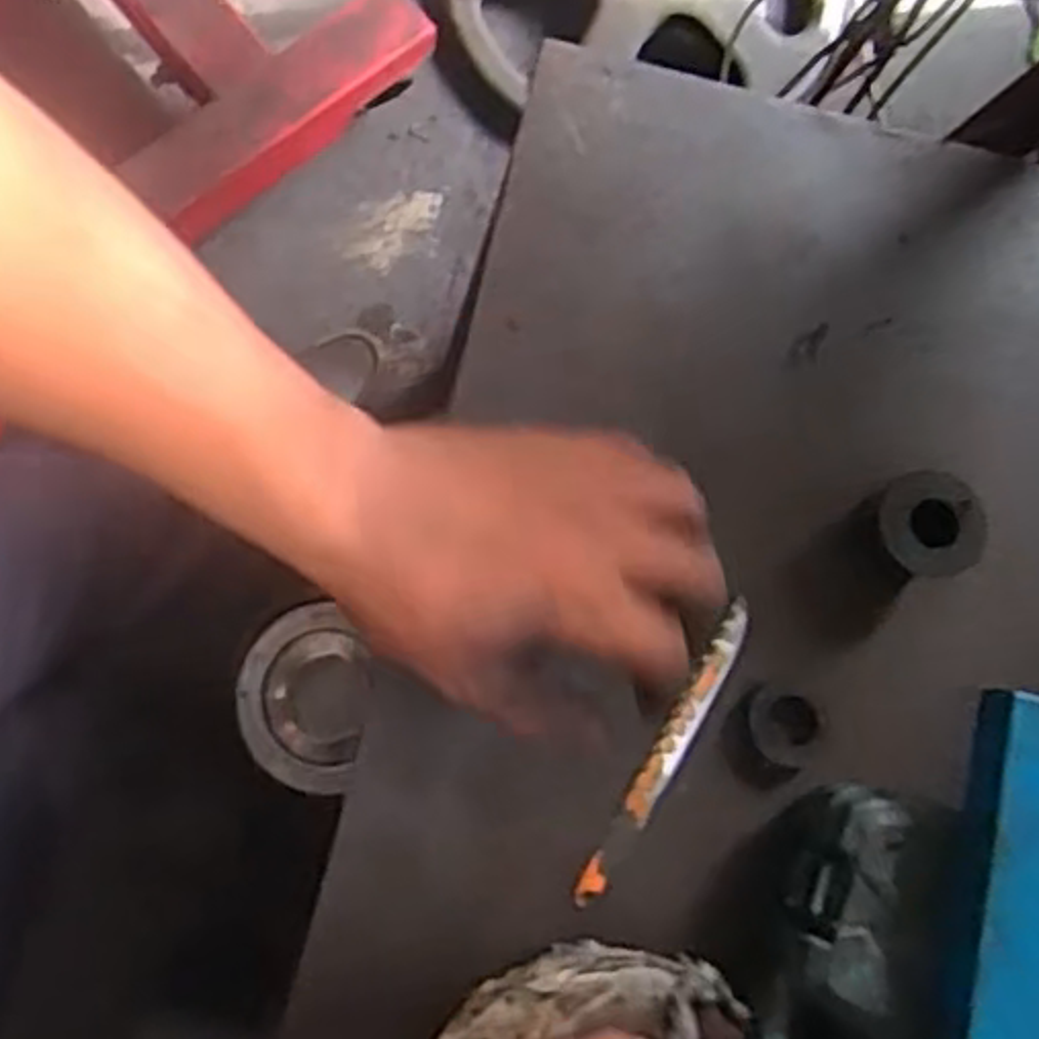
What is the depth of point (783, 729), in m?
0.531
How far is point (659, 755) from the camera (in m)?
0.536
